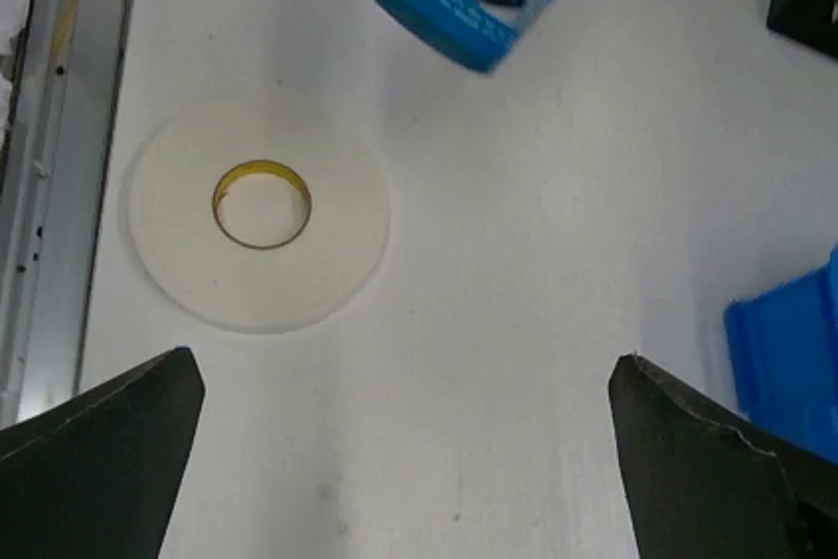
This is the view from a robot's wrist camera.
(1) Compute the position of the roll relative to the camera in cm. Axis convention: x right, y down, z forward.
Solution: -6.6, -0.3, 33.0
